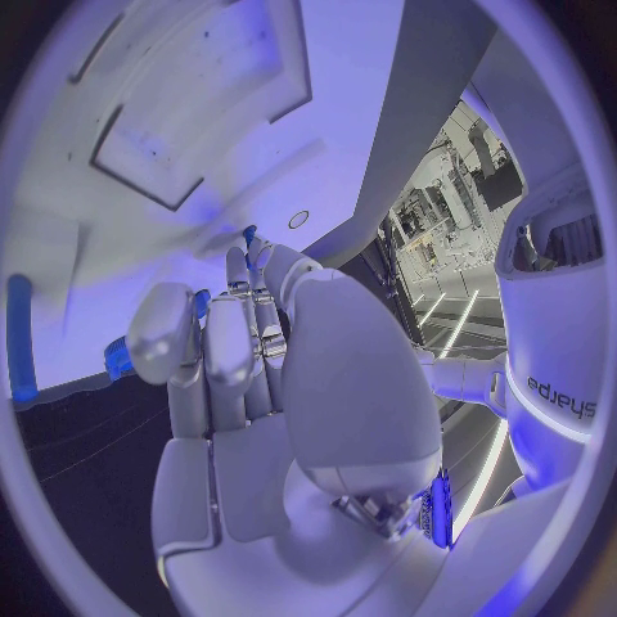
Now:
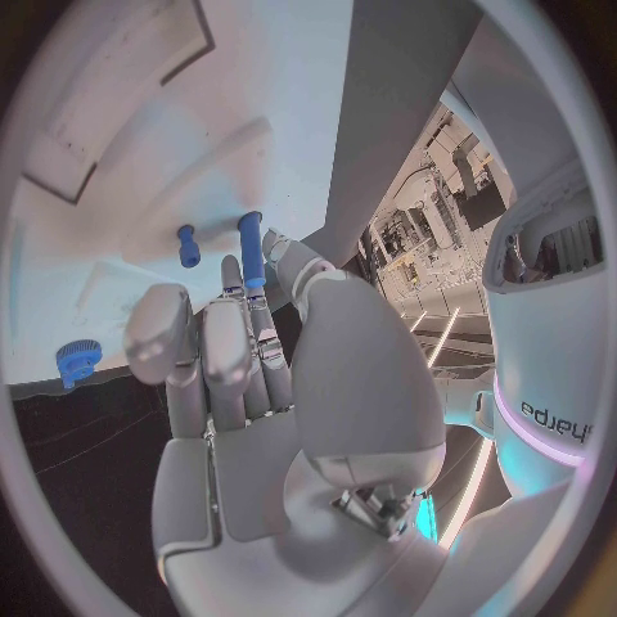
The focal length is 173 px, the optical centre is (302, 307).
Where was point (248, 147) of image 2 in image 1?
[304, 162]
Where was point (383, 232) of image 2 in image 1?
[400, 211]
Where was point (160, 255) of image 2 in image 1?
[220, 252]
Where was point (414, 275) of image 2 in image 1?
[432, 256]
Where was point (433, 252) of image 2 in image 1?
[452, 232]
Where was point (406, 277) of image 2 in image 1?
[424, 257]
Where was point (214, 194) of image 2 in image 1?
[273, 200]
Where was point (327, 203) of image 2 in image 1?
[356, 198]
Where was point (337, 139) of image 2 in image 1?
[370, 148]
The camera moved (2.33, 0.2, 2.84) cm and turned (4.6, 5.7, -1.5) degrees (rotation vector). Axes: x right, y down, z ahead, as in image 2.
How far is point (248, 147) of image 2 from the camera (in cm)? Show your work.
In image 1: (304, 162)
Lens distortion: too large to triangulate
Estimated depth ≈ 7.9 cm
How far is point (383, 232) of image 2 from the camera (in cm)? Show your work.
In image 1: (400, 211)
Lens distortion: too large to triangulate
Estimated depth ≈ 317.2 cm
